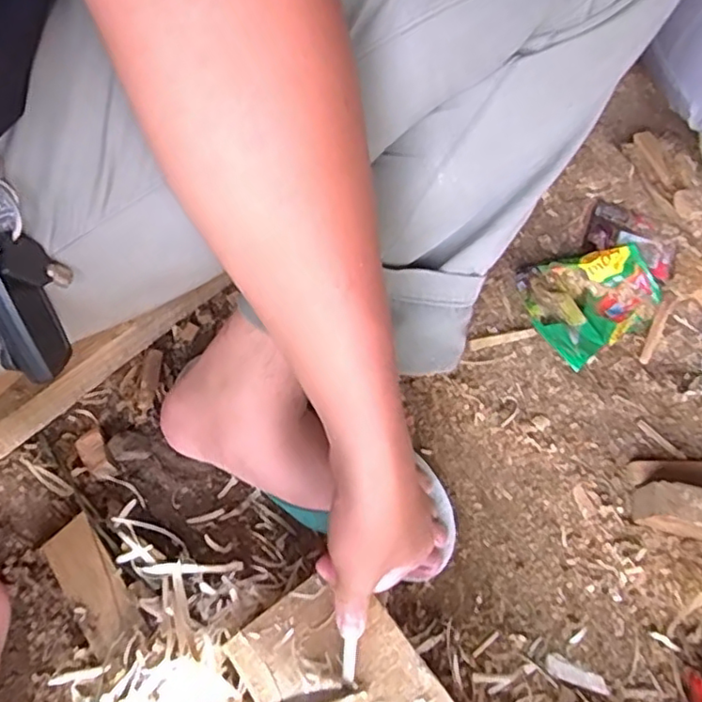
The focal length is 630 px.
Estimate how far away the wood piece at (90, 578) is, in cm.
44.8
